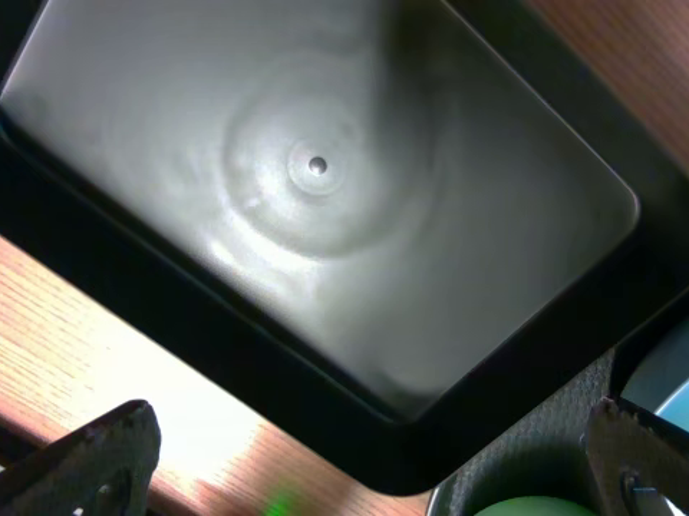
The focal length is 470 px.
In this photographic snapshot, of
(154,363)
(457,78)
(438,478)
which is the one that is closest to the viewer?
(457,78)

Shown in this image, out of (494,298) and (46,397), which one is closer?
(494,298)

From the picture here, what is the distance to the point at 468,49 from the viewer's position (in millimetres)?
185

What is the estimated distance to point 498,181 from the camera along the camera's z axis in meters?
0.202

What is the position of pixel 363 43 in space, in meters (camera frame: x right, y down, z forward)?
(0.008, -0.088, 0.190)

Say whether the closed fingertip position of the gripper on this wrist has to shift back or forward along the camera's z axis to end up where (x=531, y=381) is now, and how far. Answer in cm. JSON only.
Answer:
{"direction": "forward", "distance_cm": 10.8}

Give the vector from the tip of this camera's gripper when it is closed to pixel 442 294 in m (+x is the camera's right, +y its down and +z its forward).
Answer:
(0.043, -0.016, 0.129)

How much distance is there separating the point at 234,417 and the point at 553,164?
215 millimetres

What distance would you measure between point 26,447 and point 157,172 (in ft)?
0.657

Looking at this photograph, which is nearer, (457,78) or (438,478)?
(457,78)

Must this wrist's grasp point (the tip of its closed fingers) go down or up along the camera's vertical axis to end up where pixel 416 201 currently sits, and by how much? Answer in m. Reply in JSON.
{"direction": "up", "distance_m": 0.060}

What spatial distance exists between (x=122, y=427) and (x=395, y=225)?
0.152m

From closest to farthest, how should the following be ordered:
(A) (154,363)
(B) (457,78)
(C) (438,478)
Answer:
(B) (457,78) → (C) (438,478) → (A) (154,363)

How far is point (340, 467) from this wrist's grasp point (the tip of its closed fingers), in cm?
13.5

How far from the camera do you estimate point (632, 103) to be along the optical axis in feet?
0.607

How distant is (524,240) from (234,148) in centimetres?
13.8

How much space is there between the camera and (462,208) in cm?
20.8

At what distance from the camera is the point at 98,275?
0.696 feet

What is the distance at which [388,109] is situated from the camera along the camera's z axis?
0.198 metres

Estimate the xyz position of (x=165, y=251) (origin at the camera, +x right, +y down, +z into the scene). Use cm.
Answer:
(-8.7, -0.3, 23.5)

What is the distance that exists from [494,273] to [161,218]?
161mm

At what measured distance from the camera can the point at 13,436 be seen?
0.292m

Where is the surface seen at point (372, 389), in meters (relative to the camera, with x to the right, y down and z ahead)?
(0.015, 0.070, 0.248)

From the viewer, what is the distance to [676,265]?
0.175m

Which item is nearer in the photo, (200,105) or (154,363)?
(200,105)

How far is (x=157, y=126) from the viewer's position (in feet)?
0.700

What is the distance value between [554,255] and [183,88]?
0.598 feet
